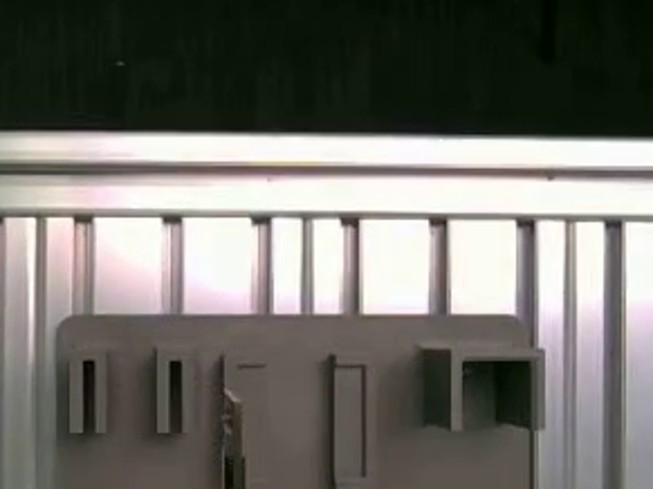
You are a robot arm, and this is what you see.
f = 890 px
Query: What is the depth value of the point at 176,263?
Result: 39.3 centimetres.
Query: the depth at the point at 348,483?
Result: 37.6 centimetres.
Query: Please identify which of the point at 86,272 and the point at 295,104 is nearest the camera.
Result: The point at 86,272.
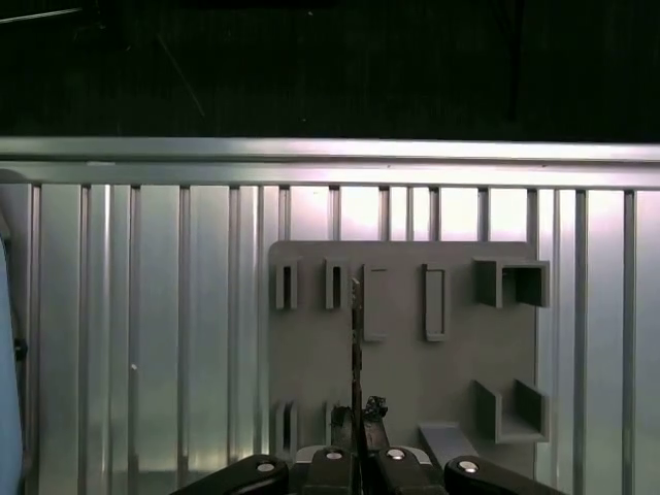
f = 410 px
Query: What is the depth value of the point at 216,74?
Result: 112.3 centimetres.
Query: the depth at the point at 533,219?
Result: 32.6 centimetres.
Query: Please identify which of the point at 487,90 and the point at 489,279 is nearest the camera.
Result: The point at 489,279.
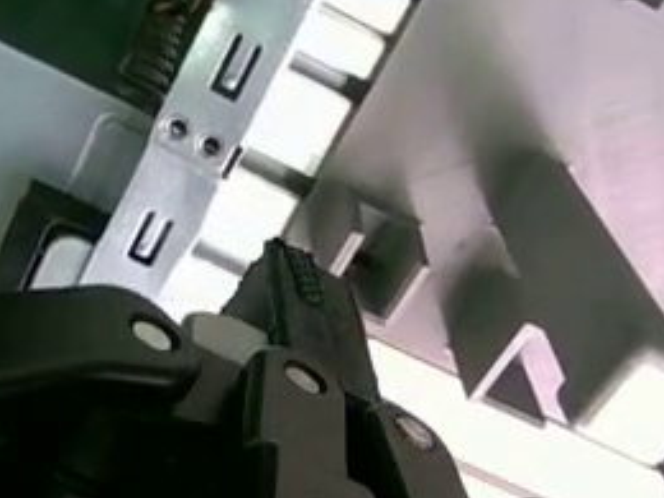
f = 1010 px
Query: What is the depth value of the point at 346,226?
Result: 35.1 centimetres.
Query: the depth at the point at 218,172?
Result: 19.2 centimetres.
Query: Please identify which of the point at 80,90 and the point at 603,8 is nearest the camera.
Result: The point at 80,90.
